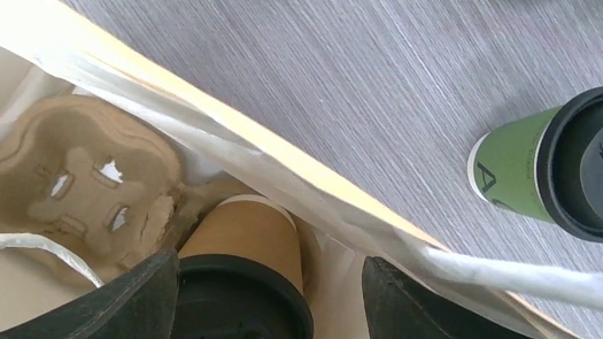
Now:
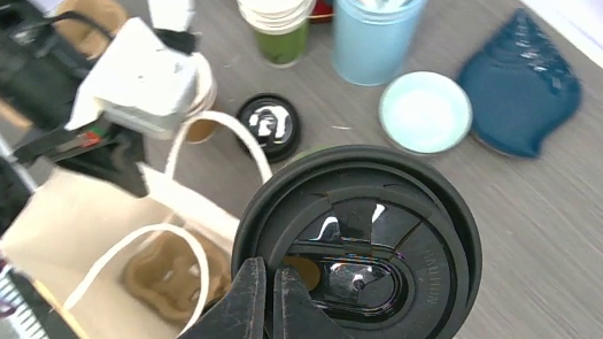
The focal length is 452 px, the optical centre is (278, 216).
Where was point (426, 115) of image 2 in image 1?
out of view
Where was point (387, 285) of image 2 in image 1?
moved
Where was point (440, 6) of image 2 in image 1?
out of view
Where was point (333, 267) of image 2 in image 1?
moved
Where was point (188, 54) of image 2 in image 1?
out of view
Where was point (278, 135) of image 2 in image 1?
out of view
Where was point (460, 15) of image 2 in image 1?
out of view
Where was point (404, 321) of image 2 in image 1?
moved
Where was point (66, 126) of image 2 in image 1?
out of view
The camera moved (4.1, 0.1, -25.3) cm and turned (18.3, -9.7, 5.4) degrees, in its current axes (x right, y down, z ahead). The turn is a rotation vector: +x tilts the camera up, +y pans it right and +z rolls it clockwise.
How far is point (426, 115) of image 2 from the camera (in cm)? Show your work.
In image 1: out of view, so can't triangulate
Depth ≈ 59.3 cm
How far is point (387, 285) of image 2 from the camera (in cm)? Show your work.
In image 1: it moved, so can't triangulate
Depth ≈ 15.2 cm
